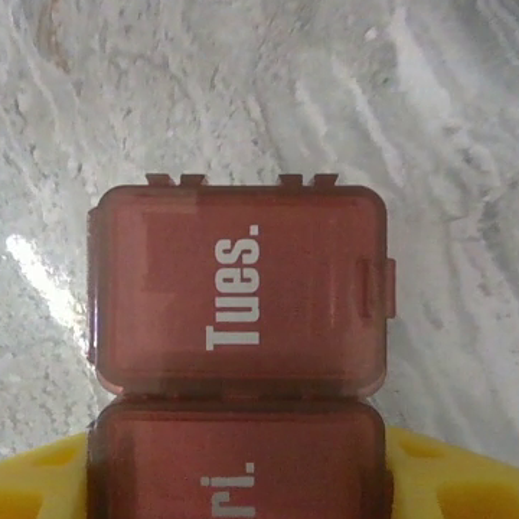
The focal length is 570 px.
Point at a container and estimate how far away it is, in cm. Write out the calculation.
Location: (241, 307)
Edge pixels: (91, 286), (392, 286)
Apparent size = 392 − 91 = 301 px
Actual size ≈ 4.0 cm
Depth = focal length × actual size / apparent size = 570 × 4.0 / 301 = 7.6 cm
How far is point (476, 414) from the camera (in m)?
0.118
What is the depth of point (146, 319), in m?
0.074
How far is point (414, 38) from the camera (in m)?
0.122
